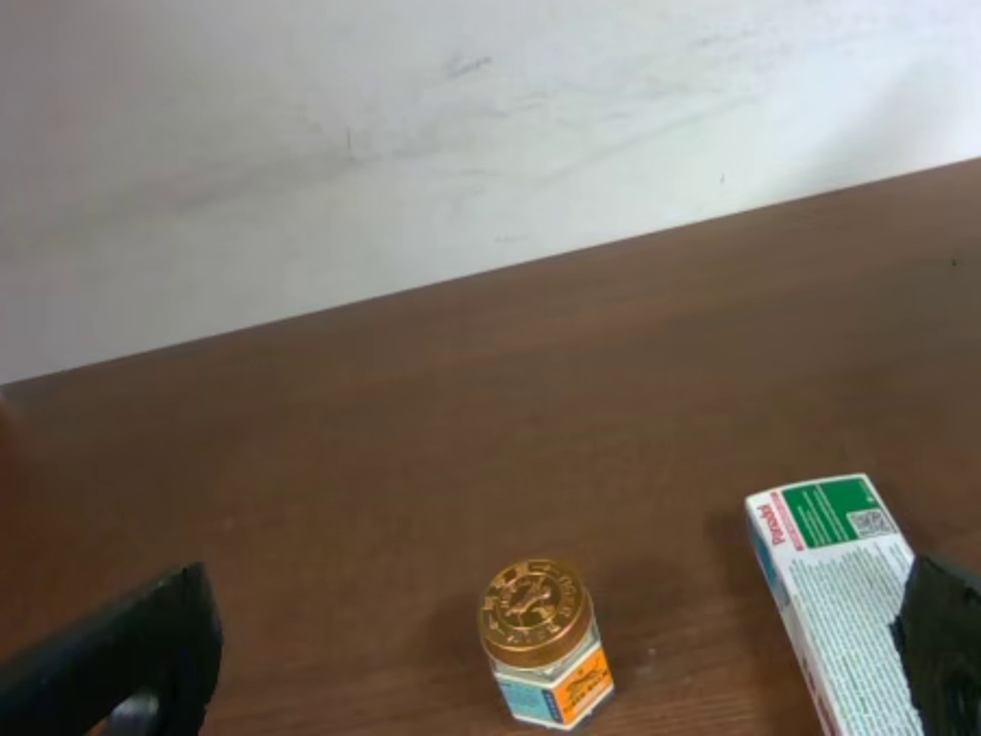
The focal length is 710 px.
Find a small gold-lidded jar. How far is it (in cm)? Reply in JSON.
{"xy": [536, 623], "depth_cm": 23.5}
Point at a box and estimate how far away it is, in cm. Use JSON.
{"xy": [827, 538], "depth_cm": 26.7}
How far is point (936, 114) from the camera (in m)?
0.59
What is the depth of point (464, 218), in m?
0.62
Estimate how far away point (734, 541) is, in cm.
31.4
